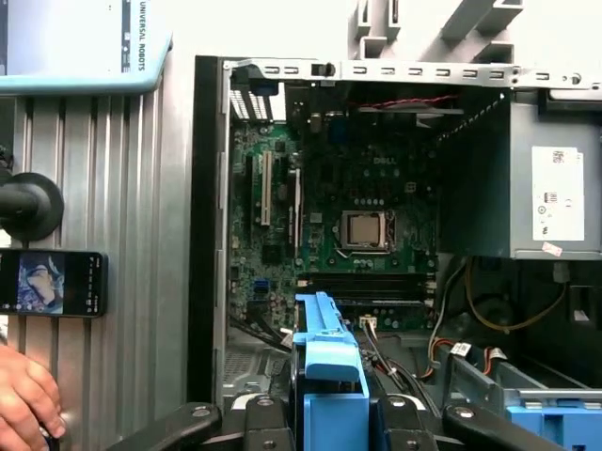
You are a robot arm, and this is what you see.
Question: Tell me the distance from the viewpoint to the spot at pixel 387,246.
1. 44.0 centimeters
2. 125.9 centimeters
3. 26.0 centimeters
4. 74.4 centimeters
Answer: 1

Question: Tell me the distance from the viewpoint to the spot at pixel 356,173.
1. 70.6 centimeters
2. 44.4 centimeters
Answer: 2

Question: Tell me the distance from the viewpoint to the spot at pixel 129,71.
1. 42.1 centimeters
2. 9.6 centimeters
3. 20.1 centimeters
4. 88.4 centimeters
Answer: 1

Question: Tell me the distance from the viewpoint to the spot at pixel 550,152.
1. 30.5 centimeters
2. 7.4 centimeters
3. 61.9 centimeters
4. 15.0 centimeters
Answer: 1

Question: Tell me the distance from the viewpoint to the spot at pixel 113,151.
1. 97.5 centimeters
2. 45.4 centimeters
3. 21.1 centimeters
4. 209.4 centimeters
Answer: 2

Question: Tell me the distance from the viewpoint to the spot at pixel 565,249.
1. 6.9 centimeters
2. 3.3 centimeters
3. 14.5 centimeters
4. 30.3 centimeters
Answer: 4

